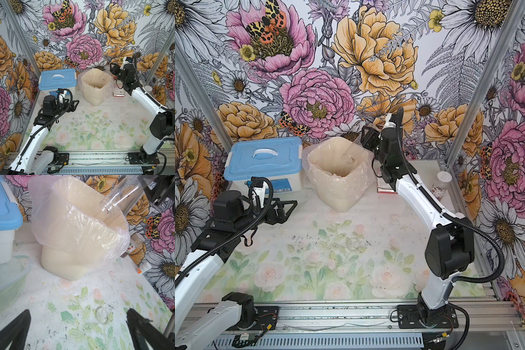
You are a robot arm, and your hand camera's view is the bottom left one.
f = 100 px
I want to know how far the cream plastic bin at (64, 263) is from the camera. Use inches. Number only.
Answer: 12.2
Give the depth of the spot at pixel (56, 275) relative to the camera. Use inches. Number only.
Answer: 15.2
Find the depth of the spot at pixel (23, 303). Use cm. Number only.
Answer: 28.4
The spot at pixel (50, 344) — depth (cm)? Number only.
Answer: 26.7
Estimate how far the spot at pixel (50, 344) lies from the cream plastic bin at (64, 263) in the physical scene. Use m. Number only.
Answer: 0.215
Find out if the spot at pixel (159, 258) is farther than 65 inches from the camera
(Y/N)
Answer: N
